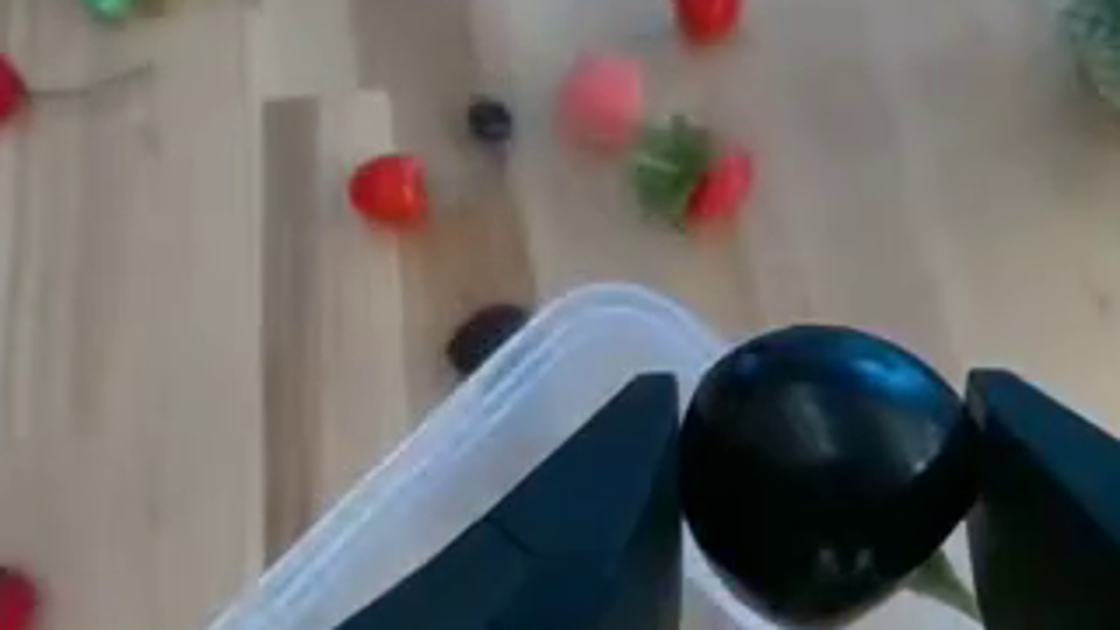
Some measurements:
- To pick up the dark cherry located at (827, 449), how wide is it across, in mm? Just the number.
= 24
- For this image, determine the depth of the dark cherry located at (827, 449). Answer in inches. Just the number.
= 3.6
